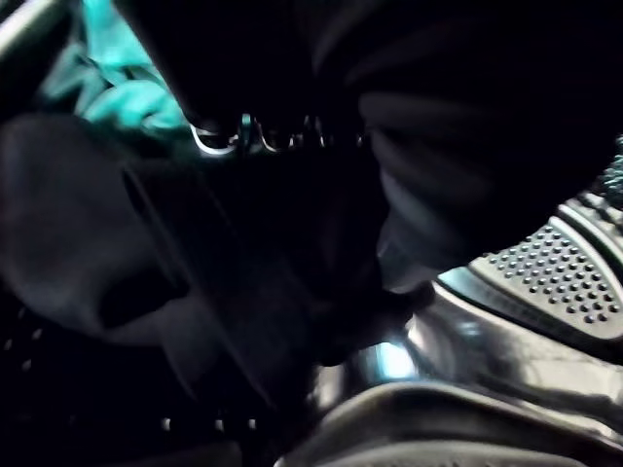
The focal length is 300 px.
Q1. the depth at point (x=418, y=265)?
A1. 7.7 centimetres

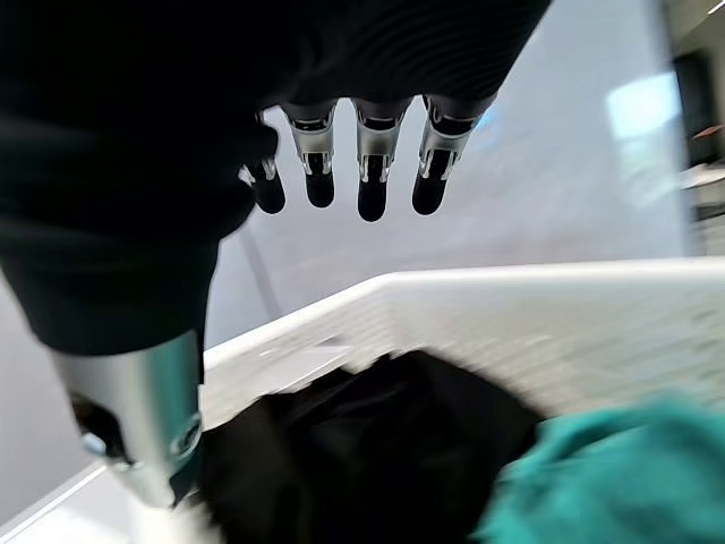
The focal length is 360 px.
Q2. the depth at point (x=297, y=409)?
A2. 25.2 centimetres

